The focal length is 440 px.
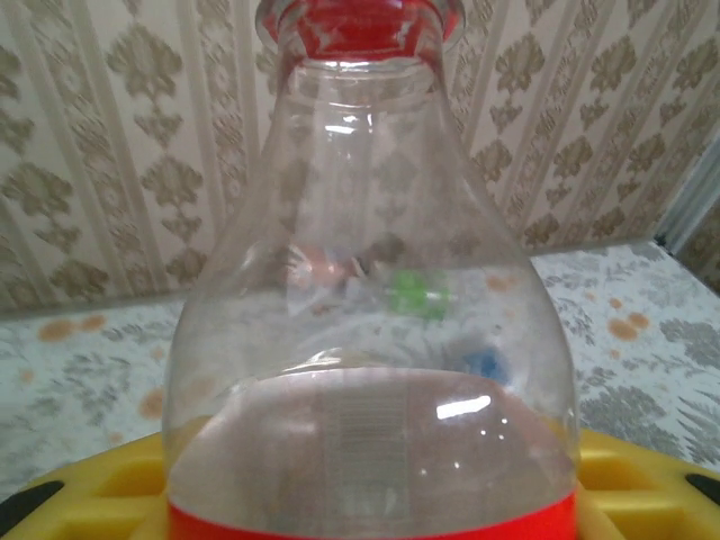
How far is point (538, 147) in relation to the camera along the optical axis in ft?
2.06

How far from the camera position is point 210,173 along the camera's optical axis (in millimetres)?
525

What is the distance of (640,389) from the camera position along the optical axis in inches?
21.53

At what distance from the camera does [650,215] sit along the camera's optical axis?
0.80 metres

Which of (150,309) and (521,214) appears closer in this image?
(150,309)

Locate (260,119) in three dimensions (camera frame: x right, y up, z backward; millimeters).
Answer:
(-118, 172, -497)

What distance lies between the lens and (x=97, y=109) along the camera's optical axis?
446mm

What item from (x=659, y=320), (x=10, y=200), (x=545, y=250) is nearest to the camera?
(x=10, y=200)

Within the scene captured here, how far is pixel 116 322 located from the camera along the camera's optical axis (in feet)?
1.82

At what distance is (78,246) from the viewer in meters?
0.54

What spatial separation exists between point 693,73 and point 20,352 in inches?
37.43

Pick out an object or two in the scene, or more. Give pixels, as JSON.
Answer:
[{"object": "red-cap bottle", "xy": [370, 338]}]

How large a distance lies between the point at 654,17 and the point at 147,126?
2.030 feet

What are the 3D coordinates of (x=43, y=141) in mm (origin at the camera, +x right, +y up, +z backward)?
(-334, 135, -452)

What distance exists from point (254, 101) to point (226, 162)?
82 millimetres

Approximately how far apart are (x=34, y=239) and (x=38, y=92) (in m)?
0.18

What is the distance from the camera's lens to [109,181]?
1.635ft

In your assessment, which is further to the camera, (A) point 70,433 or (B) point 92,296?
(B) point 92,296
